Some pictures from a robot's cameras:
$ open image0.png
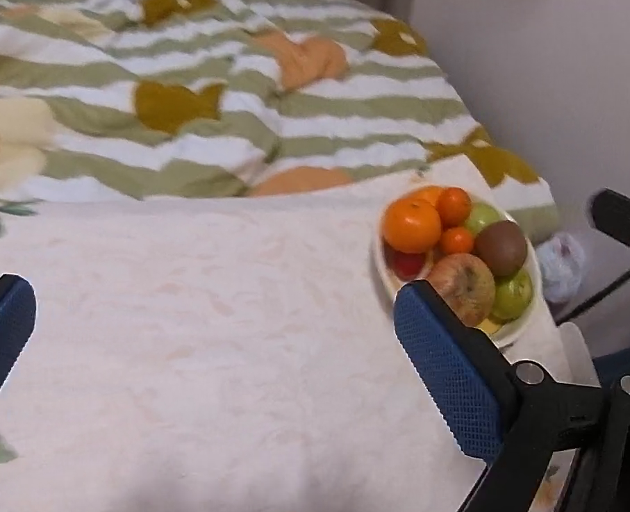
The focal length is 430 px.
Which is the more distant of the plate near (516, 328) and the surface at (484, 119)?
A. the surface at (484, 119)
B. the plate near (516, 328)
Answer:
A.
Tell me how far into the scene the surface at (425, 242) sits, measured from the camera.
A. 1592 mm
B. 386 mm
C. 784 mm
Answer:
B.
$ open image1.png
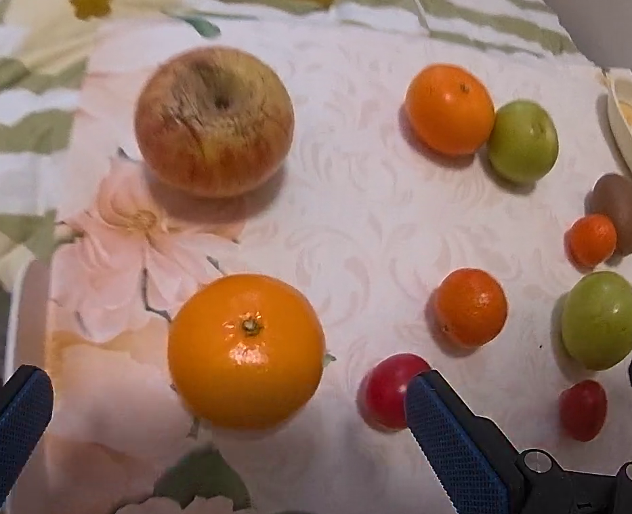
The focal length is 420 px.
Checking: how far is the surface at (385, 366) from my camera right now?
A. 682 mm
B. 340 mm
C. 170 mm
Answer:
C.
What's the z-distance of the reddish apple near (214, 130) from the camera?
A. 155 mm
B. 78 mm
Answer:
A.
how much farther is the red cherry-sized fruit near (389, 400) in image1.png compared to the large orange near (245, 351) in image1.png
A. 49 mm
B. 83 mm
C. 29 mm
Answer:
C.
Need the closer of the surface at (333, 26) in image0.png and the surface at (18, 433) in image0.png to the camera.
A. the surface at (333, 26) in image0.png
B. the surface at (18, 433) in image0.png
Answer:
B.
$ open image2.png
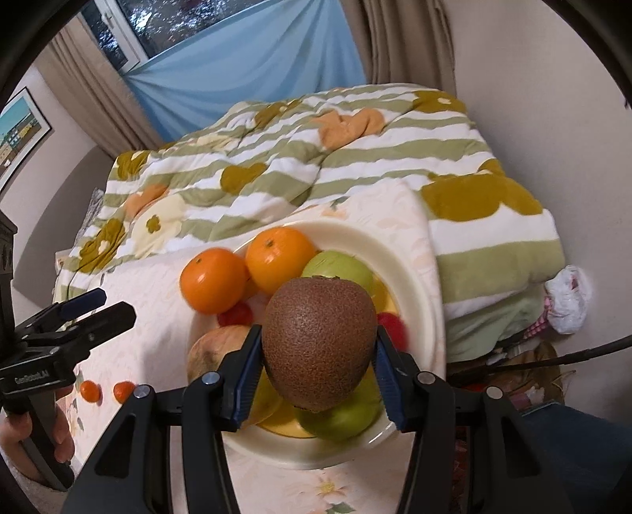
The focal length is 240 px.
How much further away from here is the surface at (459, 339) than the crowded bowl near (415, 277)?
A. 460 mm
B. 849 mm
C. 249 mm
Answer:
C.
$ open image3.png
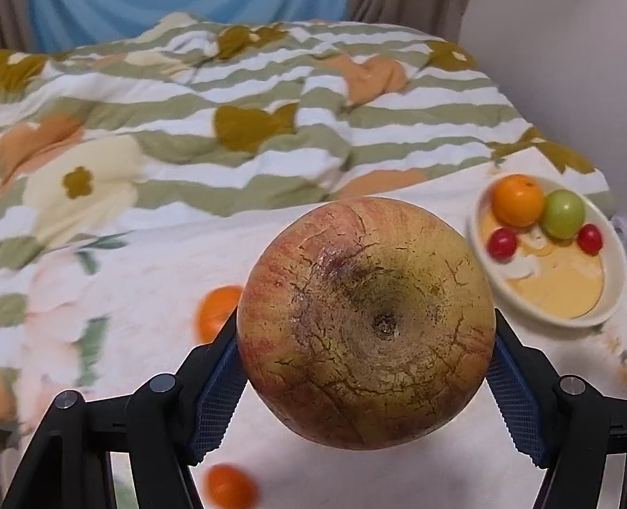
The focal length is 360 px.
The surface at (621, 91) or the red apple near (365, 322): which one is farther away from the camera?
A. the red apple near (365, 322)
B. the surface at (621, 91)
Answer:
B.
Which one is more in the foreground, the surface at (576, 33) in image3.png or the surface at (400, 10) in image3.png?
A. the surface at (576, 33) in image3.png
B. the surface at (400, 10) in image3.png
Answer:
A.
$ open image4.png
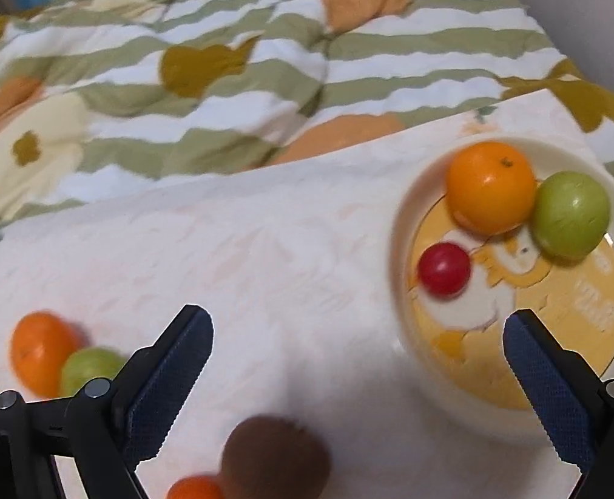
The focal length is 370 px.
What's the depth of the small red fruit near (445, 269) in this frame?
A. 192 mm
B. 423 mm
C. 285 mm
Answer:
A.
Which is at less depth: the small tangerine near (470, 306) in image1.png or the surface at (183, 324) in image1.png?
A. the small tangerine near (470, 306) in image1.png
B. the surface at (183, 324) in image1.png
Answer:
B.
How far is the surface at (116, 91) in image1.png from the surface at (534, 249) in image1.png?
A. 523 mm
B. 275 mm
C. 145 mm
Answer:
B.
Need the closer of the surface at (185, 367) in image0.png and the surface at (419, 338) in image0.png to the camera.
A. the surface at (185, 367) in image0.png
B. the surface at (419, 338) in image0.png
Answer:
B.
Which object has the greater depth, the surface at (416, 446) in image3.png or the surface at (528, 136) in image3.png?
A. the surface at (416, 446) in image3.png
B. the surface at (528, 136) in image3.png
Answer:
B.
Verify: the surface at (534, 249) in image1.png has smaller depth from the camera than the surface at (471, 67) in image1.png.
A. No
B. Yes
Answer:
B.
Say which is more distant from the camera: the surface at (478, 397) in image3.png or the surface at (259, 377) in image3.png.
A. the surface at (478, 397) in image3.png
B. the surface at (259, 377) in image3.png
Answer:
A.
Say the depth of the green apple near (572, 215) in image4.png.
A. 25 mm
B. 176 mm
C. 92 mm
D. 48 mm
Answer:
B.
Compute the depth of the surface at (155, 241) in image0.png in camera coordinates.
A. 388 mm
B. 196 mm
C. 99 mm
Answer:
A.
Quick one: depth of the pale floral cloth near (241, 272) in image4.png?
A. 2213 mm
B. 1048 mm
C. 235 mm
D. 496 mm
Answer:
C.
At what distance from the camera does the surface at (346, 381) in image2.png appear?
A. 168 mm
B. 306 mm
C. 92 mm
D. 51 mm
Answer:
C.
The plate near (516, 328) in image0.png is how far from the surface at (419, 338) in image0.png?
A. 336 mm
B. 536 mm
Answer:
A.
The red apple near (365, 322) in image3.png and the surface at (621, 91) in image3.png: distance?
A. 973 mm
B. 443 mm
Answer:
A.
